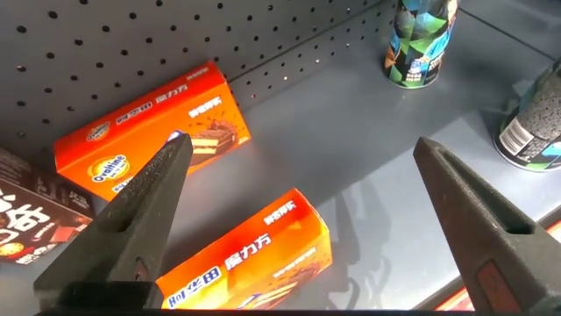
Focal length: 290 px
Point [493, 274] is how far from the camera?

3 inches

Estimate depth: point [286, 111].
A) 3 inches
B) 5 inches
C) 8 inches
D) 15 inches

D) 15 inches

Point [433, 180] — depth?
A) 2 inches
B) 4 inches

B) 4 inches

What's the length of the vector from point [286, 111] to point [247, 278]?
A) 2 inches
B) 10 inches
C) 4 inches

B) 10 inches

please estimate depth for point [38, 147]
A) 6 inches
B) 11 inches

B) 11 inches

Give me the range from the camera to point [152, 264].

3 inches

